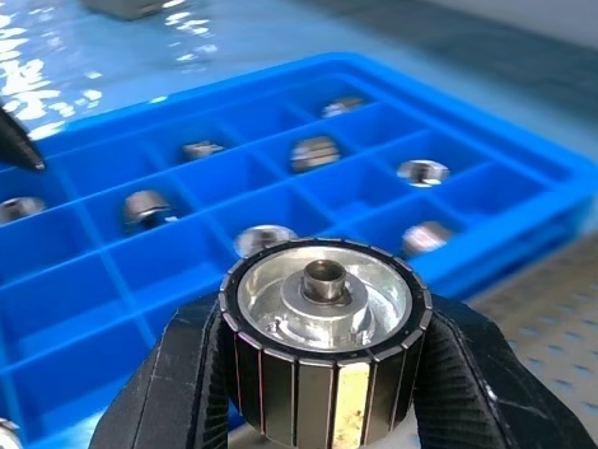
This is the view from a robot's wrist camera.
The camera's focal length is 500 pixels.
What's the straight distance from the metal rollers at (x=322, y=293) over to the surface at (x=428, y=146)?

27.3 cm

Let me know the depth of the surface at (x=12, y=246).

25.0 cm

Estimate the distance between the camera and the surface at (x=428, y=146).

33.7 cm

